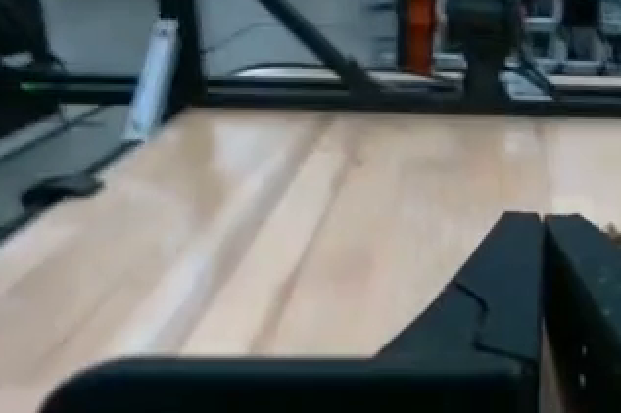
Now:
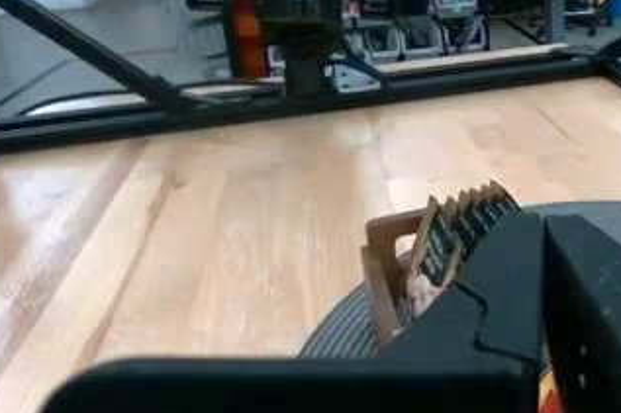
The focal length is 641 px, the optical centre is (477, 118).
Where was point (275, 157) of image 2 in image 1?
[446, 152]
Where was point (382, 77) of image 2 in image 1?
[555, 90]
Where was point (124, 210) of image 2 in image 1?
[311, 178]
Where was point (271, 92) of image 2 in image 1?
[447, 88]
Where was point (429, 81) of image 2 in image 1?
[601, 100]
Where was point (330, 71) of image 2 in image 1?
[504, 77]
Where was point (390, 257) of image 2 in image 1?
hidden
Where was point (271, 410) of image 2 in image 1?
on the gripper
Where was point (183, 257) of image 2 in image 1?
[360, 231]
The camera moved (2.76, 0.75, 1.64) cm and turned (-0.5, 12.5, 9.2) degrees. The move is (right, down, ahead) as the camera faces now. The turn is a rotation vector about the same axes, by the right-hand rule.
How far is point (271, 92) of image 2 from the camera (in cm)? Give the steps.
Same point in image 1: (447, 88)
Lens distortion: small
Corrected for the turn = (447, 88) rotated by (0.5, -12.5, -9.2) degrees = (299, 98)
Disparity in x = 299 - 271 = 28 px
Pixels from centre = 299 - 477 = -178 px
Depth = (focal length * move right - pixels from centre * move ahead) / disparity = (641 * 2.76 - (-178) * 1.64) / 28 = (1769.16 - (-291.92)) / 28 = 2061.08 / 28 = 73.6 cm
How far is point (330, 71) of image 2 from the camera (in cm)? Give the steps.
Same point in image 1: (504, 77)
Lens distortion: small
Corrected for the turn = (504, 77) rotated by (0.5, -12.5, -9.2) degrees = (356, 78)
Disparity in x = 356 - 330 = 26 px
Pixels from centre = 356 - 477 = -121 px
Depth = (focal length * move right - pixels from centre * move ahead) / disparity = (641 * 2.76 - (-121) * 1.64) / 26 = (1769.16 - (-198.44)) / 26 = 1967.6 / 26 = 75.7 cm
